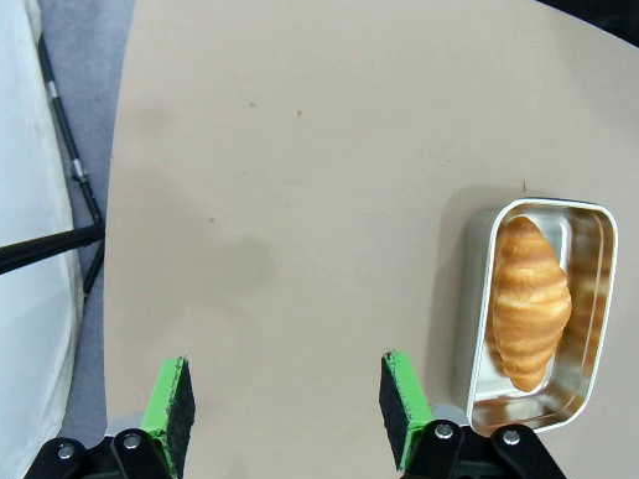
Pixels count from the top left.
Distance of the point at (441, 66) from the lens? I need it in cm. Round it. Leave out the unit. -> 33
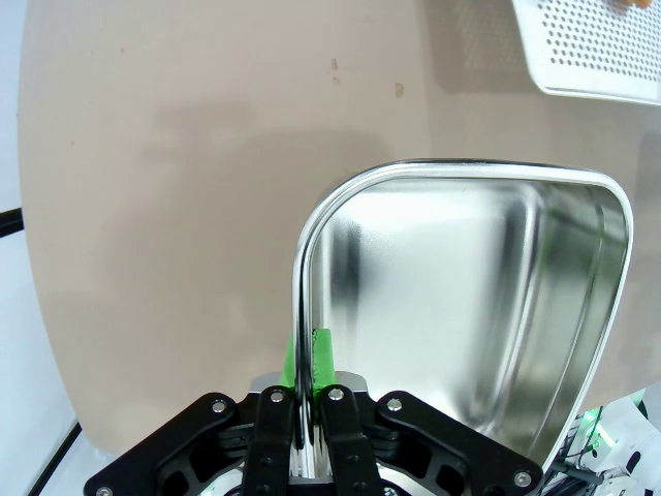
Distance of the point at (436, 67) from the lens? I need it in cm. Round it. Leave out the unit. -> 30
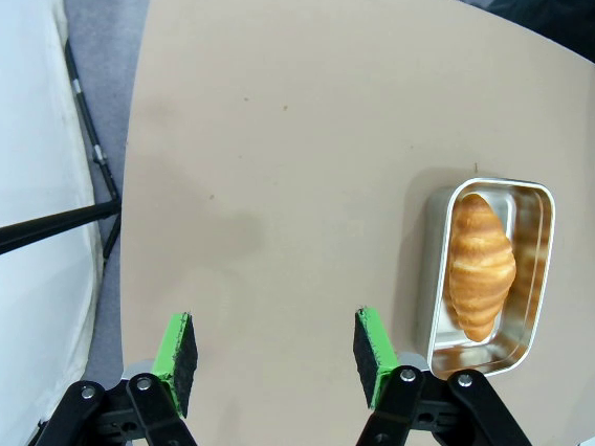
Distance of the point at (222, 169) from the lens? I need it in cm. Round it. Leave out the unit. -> 31
